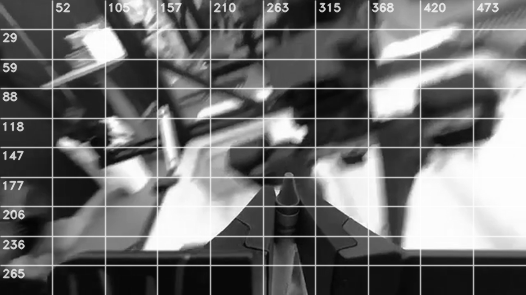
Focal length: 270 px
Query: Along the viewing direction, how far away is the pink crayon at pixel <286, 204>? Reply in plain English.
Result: Close to 0.089 m.
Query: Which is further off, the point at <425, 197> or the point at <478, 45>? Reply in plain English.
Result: The point at <478, 45> is more distant.
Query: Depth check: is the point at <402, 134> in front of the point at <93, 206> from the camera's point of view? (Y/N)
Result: Y.
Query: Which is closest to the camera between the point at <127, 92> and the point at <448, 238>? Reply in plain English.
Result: The point at <448, 238> is nearer the lens.
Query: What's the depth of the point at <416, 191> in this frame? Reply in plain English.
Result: About 0.350 m from the camera.
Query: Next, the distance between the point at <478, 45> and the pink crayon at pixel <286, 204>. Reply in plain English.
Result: That's roughly 0.724 m.
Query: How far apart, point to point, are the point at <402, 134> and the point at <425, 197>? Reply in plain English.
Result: Approximately 0.225 m.
